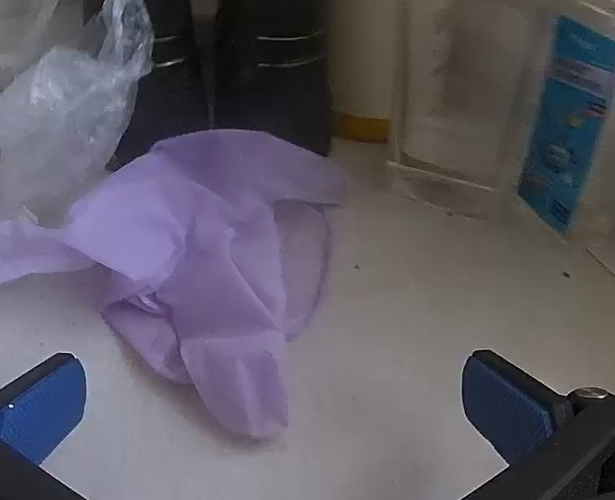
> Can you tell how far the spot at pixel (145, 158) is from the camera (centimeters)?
about 20.6 cm
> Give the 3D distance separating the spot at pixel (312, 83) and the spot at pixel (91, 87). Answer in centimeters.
about 9.3 cm
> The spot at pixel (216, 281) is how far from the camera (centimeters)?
about 17.9 cm
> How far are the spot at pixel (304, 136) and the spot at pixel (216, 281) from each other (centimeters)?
about 9.3 cm
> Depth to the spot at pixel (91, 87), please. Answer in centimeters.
about 18.0 cm
